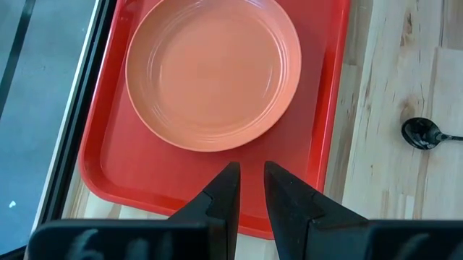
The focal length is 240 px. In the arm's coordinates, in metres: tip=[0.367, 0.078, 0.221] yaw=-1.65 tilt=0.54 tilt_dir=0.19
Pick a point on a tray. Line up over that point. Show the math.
Tray: pixel (329, 108)
Spot straight below the gripper: (266, 173)
Offset right in the image ≈ 0.087 m
Offset up in the image ≈ 0.084 m
Image right, in the arm's axes = (cos(yaw), sin(yaw)) = (cos(-1.65), sin(-1.65)) = (-0.079, -0.997)
Image up, in the arm's axes = (-sin(yaw), cos(yaw)) = (0.997, -0.079)
Move = offset right * image right + offset up * image up = 0.087 * (-0.079, -0.997) + 0.084 * (0.997, -0.079) = (0.077, -0.093) m
Target = tip + move = (0.367, 0.078) + (0.077, -0.093) = (0.444, -0.015) m
Distance to move = sqrt(0.077^2 + (-0.093)^2) = 0.121 m
Already lined up (within 0.02 m)? 0.121 >= 0.02, so no
